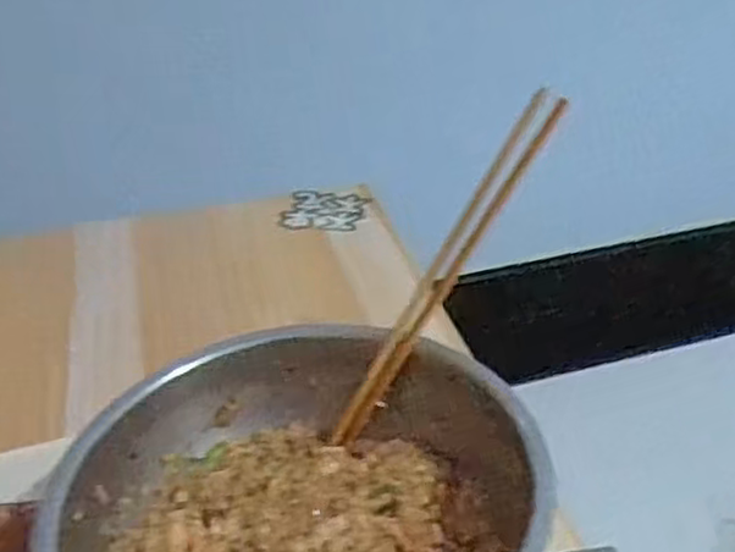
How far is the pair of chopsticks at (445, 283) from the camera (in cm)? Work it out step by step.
Endpoints: (556, 102), (341, 446)
Physical size ≈ 23.0 cm
Apparent size = √((556 − 341)² + (446 − 102)²) = 406 px
Focal length ≈ 840 px
Distance = focal length × physical size ÷ apparent size = 840 × 23.0 ÷ 406 = 47.6 cm
